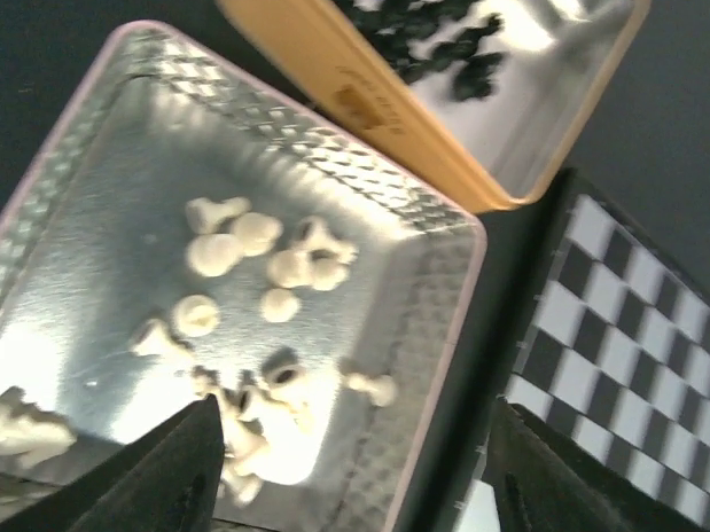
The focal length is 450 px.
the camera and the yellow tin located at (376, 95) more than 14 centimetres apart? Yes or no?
Yes
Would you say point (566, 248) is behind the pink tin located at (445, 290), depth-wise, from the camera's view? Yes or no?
Yes
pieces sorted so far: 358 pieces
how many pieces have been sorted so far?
358 pieces have been sorted so far.
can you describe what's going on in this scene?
a gripper is hovering over an open metal tin with small cream-colored game pieces scattered inside. a second tin with a yellow side holds black pieces, and part of a black and white checkered board shows on the right. everything sits on a dark surface.
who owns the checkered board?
can't tell from the photo
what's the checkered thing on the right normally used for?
playing board games like chess
